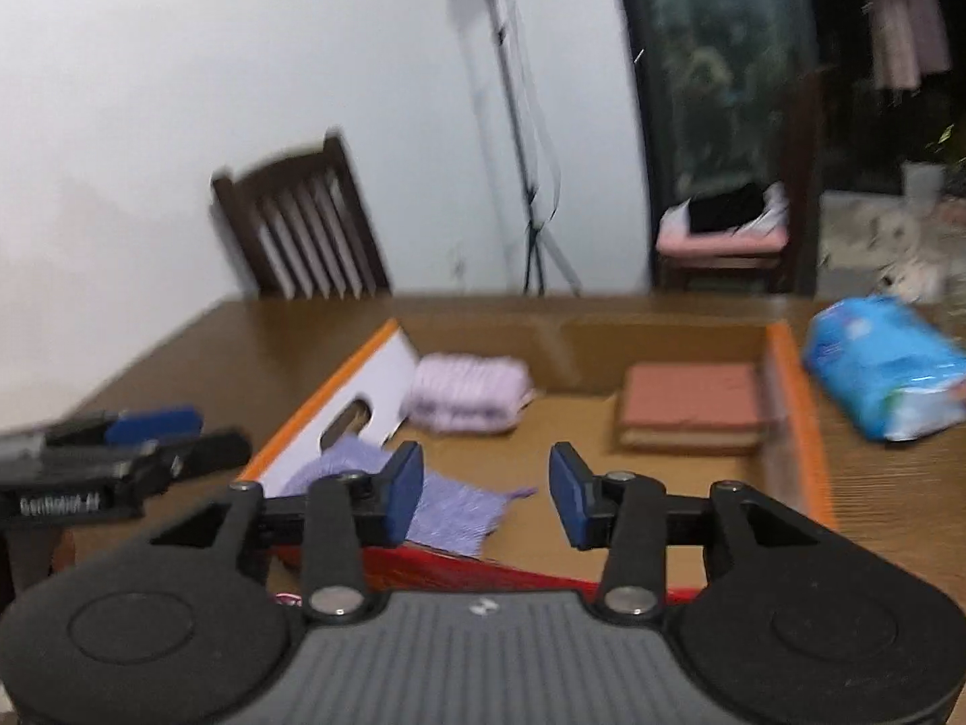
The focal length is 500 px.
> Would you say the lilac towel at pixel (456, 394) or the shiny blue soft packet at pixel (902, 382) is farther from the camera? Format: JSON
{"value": "lilac towel"}
